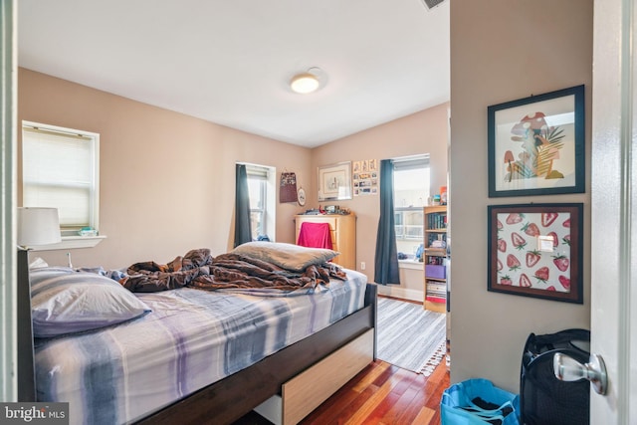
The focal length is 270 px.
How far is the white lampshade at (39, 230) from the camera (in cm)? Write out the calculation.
Endpoints: (17, 227), (60, 227)
Physical size ≈ 27.9 cm
Size in pixels = 60 - 17 = 43 px
Distance from the camera = focal length · physical size / size in pixels = 270 · 27.9 / 43 = 175.2 cm
